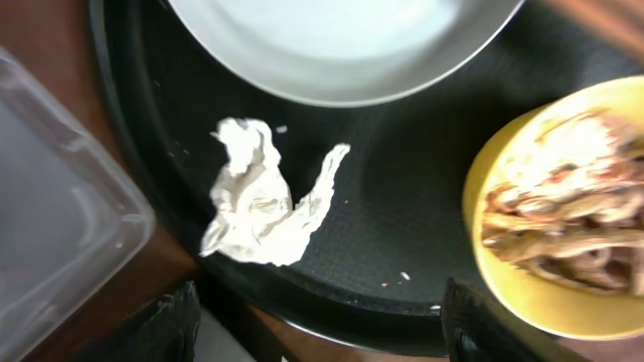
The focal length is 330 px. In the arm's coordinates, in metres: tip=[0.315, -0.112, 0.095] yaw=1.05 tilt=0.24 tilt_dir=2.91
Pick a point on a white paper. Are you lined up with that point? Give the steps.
White paper: at (260, 230)
Spot straight below the gripper: (333, 200)
Error right in the picture ≈ -0.033 m
Error up in the picture ≈ -0.004 m
Picture right, in the arm's axes = (cos(yaw), sin(yaw)) = (cos(1.05), sin(1.05)) = (0.498, 0.867)
Picture up, in the arm's axes = (-sin(yaw), cos(yaw)) = (-0.867, 0.498)
Move = error right × picture right + error up × picture up = -0.033 × (0.498, 0.867) + (-0.004) × (-0.867, 0.498) = (-0.013, -0.031) m
New position = tip + move = (0.315, -0.112) + (-0.013, -0.031) = (0.302, -0.143) m
Length of the move = √((-0.013)² + (-0.031)²) = 0.034 m
Lined up (within 0.02 m)? 0.034 ≥ 0.02, so no
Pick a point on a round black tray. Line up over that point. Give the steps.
Round black tray: at (343, 295)
Spot straight below the gripper: (333, 200)
Error right in the picture ≈ 0.007 m
Error up in the picture ≈ -0.063 m
Picture right, in the arm's axes = (cos(yaw), sin(yaw)) = (cos(1.05), sin(1.05)) = (0.498, 0.867)
Picture up, in the arm's axes = (-sin(yaw), cos(yaw)) = (-0.867, 0.498)
Move = error right × picture right + error up × picture up = 0.007 × (0.498, 0.867) + (-0.063) × (-0.867, 0.498) = (0.058, -0.025) m
New position = tip + move = (0.315, -0.112) + (0.058, -0.025) = (0.373, -0.137) m
Length of the move = √(0.058² + (-0.025)²) = 0.063 m
Lined up to begin with (within 0.02 m)? 0.063 ≥ 0.02, so no
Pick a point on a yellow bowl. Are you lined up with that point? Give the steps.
Yellow bowl: at (578, 315)
Spot straight below the gripper: (333, 200)
Error right in the picture ≈ 0.124 m
Error up in the picture ≈ -0.045 m
Picture right, in the arm's axes = (cos(yaw), sin(yaw)) = (cos(1.05), sin(1.05)) = (0.498, 0.867)
Picture up, in the arm's axes = (-sin(yaw), cos(yaw)) = (-0.867, 0.498)
Move = error right × picture right + error up × picture up = 0.124 × (0.498, 0.867) + (-0.045) × (-0.867, 0.498) = (0.101, 0.085) m
New position = tip + move = (0.315, -0.112) + (0.101, 0.085) = (0.416, -0.027) m
Length of the move = √(0.101² + 0.085²) = 0.132 m
Lined up (within 0.02 m)? 0.132 ≥ 0.02, so no
